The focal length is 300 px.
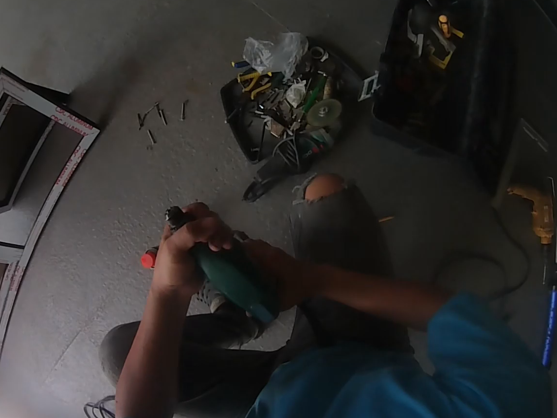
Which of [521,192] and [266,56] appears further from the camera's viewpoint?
[521,192]

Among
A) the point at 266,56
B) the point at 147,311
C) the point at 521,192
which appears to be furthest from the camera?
the point at 521,192

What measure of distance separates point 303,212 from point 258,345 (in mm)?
495

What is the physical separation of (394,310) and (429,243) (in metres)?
0.461

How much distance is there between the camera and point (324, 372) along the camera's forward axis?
1.152ft

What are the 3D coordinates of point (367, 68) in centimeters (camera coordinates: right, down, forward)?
(24.8, -39.8, 75.3)

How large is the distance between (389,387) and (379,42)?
0.871 meters

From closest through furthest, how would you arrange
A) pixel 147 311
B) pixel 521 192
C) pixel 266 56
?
1. pixel 147 311
2. pixel 266 56
3. pixel 521 192

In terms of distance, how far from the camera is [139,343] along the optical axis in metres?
0.312

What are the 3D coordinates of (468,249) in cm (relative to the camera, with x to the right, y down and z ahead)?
(57.4, 13.0, 76.7)

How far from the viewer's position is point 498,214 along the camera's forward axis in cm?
74.2

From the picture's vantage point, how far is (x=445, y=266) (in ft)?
2.552

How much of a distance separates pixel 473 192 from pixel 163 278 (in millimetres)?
840

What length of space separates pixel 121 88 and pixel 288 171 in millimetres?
632

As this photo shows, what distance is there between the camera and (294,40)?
675mm

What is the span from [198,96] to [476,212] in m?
0.898

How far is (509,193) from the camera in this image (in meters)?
0.726

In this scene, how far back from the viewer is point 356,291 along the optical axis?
425 mm

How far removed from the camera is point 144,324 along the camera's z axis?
32.1 cm

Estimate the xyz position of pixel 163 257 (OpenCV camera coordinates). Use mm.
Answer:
(-124, 52, 300)

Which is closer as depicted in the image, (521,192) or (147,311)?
(147,311)

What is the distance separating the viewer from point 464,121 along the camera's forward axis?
2.004ft
